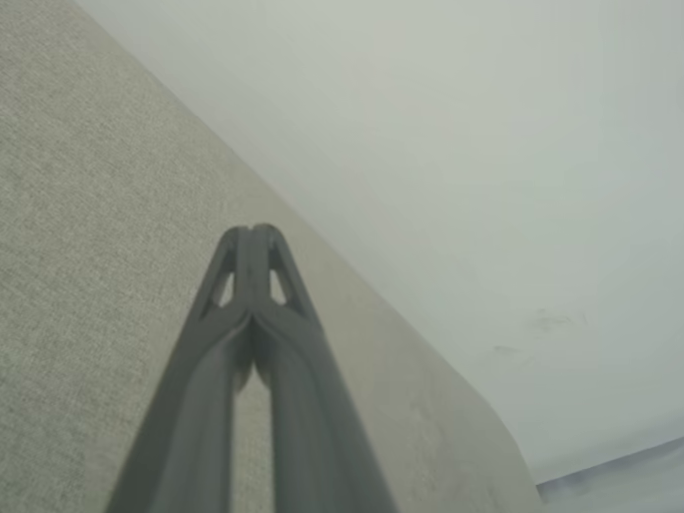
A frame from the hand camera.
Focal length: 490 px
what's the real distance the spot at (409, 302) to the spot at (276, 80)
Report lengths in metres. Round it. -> 0.44 metres
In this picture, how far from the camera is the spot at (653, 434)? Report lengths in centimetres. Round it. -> 113 centimetres
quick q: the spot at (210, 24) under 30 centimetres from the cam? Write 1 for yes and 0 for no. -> 0
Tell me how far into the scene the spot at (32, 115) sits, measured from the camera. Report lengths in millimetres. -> 232 millimetres
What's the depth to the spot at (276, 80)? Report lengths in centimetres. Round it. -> 60 centimetres
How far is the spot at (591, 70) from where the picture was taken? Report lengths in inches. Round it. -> 25 inches
